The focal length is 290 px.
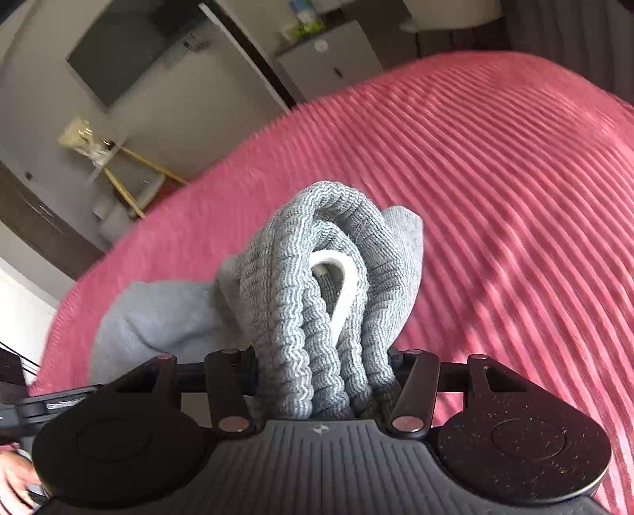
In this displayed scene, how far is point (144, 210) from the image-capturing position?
1743 millimetres

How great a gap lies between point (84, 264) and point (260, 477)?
3.334m

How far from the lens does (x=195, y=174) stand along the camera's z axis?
6.528 feet

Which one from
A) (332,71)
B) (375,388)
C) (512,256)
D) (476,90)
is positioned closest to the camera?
(375,388)

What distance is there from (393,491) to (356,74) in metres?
1.498

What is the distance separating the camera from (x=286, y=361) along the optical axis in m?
0.087

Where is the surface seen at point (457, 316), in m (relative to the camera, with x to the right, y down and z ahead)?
(0.088, 0.030, 0.181)

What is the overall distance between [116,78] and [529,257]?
86.57 inches

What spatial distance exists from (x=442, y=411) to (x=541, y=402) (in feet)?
0.372

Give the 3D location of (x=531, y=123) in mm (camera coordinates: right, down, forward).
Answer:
(220, -156, 226)

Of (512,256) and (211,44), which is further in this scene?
(211,44)

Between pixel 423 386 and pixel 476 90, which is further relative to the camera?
pixel 476 90

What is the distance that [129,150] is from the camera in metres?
1.587

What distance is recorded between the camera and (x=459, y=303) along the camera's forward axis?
0.185 metres

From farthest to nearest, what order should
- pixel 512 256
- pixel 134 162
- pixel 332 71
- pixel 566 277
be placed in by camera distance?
1. pixel 134 162
2. pixel 332 71
3. pixel 512 256
4. pixel 566 277

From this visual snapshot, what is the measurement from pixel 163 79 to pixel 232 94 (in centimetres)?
49.1

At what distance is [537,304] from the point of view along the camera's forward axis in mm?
153

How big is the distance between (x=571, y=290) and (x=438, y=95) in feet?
1.017

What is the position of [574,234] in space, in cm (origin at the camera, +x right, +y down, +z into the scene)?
(18.3, -2.7, 15.8)

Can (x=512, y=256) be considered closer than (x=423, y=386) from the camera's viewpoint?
No

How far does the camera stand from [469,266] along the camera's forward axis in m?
0.194

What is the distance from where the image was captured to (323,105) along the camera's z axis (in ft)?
1.487

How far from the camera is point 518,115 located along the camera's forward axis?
0.241m
